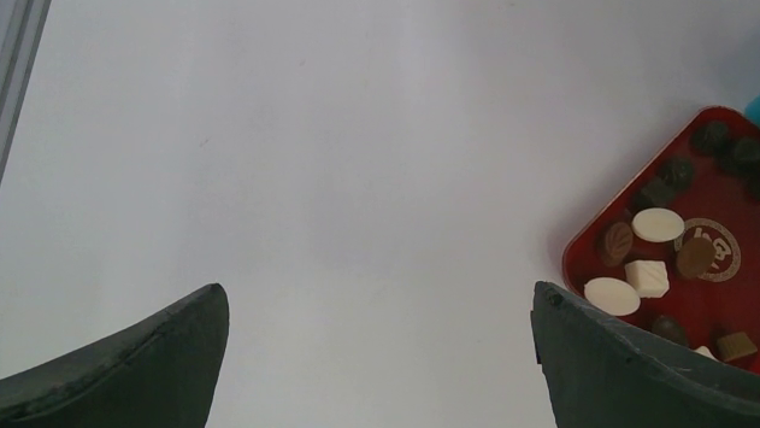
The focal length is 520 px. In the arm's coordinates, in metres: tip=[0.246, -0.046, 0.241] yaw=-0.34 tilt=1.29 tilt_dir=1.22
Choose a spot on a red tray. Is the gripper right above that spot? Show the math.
Red tray: at (759, 297)
Where the gripper would land: (367, 389)
Error right in the picture ≈ 0.308 m
Error up in the picture ≈ 0.070 m
Picture right, in the arm's axes = (cos(yaw), sin(yaw)) = (cos(-0.34), sin(-0.34)) = (0.943, -0.333)
Picture up, in the arm's axes = (-sin(yaw), cos(yaw)) = (0.333, 0.943)
Move = error right × picture right + error up × picture up = 0.308 × (0.943, -0.333) + 0.070 × (0.333, 0.943) = (0.314, -0.037) m
Goal = tip + move = (0.246, -0.046) + (0.314, -0.037) = (0.560, -0.083) m
Length of the move = √(0.314² + (-0.037)²) = 0.316 m
Lined up (within 0.02 m)? 0.316 ≥ 0.02, so no
